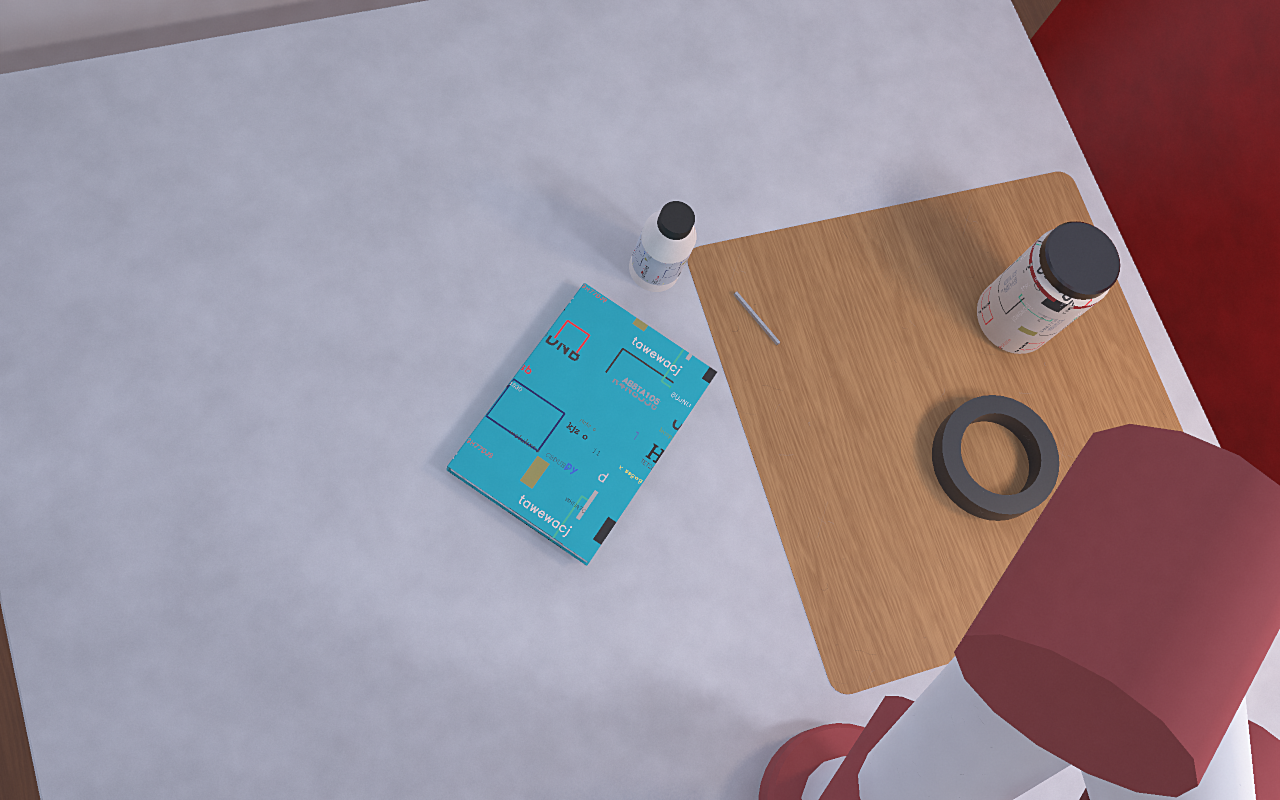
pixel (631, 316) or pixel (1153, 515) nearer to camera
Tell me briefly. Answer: Pixel (1153, 515), by the look of it.
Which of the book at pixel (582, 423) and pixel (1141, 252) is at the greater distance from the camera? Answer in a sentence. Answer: Pixel (1141, 252) is the farther one.
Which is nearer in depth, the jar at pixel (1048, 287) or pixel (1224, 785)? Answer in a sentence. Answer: Pixel (1224, 785) is the nearer one.
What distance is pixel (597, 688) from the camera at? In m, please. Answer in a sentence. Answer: I'd estimate 1.061 m.
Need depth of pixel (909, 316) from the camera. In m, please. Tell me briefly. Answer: Depth: 1.224 m.
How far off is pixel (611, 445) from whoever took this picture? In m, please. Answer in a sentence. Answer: It's about 1.116 m away.
